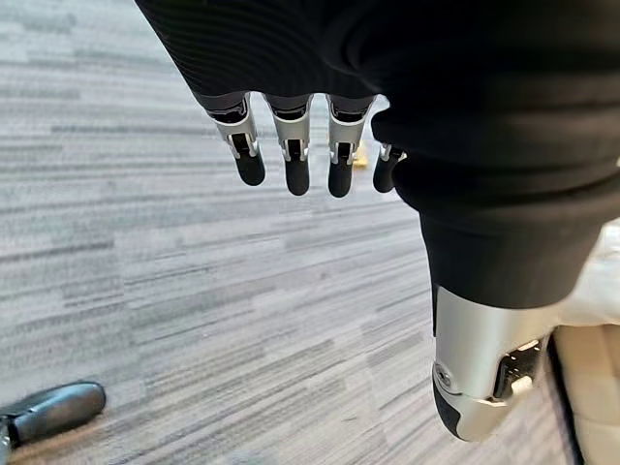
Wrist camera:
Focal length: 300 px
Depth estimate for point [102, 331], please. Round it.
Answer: 50 centimeters
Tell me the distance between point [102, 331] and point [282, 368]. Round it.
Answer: 34 centimeters
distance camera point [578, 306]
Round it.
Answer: 94 centimeters
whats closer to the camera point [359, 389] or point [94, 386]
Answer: point [94, 386]
